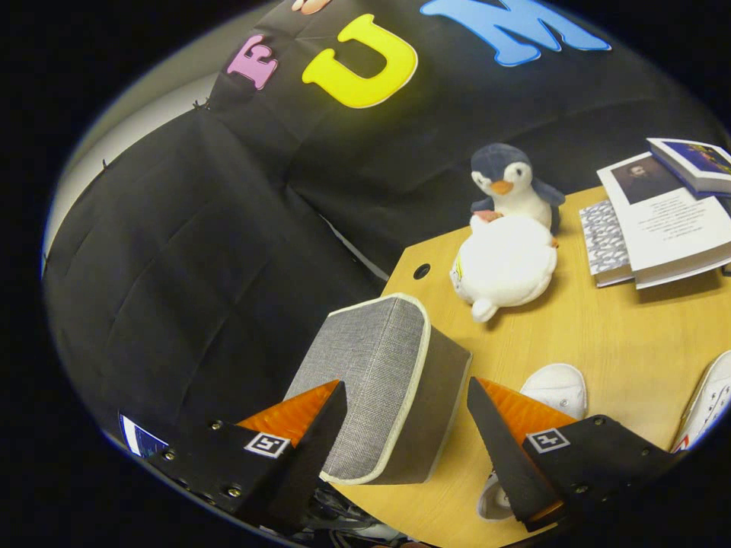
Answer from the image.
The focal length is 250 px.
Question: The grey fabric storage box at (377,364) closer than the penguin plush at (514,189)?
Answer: yes

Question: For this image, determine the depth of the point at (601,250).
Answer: 8.9 in

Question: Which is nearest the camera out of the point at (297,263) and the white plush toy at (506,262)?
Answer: the white plush toy at (506,262)

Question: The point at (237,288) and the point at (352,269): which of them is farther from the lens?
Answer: the point at (352,269)

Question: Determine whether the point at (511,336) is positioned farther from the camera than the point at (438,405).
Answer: yes

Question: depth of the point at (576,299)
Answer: 10.1 in

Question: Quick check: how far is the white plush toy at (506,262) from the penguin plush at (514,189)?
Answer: 5.5 in

